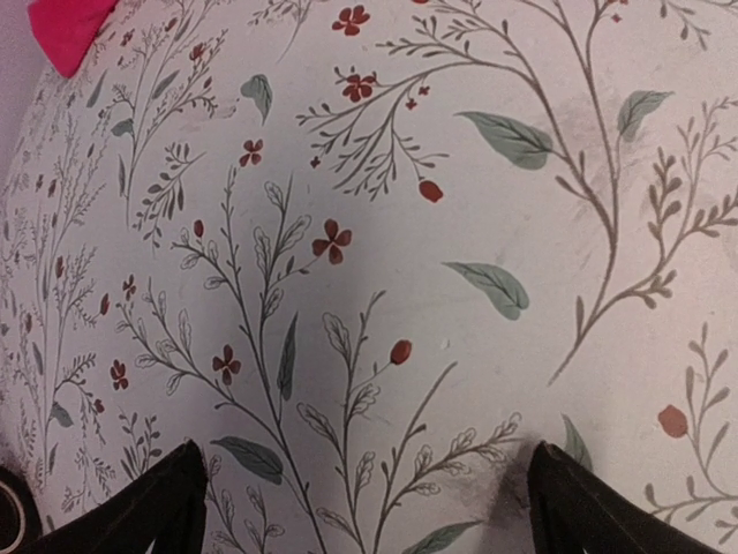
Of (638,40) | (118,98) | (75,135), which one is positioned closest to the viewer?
(638,40)

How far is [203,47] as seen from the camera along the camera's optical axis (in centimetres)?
17.4

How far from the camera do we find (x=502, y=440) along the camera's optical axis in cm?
10.0

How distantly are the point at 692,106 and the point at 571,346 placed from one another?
0.086 m

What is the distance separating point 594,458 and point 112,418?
0.704 ft

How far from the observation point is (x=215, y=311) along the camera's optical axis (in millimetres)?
145

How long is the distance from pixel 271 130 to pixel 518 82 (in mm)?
93

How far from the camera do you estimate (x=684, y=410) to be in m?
0.080

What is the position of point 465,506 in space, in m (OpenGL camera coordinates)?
(0.030, -0.070, -0.101)

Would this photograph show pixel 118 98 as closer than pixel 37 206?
Yes

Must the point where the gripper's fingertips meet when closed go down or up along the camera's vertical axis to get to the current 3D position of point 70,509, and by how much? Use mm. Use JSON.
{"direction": "down", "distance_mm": 116}

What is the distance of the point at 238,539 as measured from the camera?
0.427 ft

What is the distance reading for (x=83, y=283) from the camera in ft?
0.626

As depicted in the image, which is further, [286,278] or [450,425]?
[286,278]

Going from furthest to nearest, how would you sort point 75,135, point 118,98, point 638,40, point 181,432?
point 75,135
point 118,98
point 181,432
point 638,40

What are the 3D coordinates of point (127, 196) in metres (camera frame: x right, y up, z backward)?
(-0.127, 0.040, -0.181)

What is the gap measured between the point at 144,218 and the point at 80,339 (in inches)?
3.56

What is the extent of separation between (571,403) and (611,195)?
0.195 ft

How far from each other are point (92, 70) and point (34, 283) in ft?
0.569

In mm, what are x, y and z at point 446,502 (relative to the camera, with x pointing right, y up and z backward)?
(24, -70, -103)

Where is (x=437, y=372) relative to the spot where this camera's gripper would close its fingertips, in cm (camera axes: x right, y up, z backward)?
(2.0, 2.3, -1.6)

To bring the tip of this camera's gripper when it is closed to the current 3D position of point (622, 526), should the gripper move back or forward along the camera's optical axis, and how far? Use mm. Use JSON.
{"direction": "back", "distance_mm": 42}

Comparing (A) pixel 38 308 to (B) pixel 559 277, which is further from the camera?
(A) pixel 38 308

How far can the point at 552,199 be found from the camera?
0.103 metres

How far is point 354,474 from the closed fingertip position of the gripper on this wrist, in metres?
0.026

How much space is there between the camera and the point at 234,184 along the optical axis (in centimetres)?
14.9

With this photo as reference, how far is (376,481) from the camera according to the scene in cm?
11.3
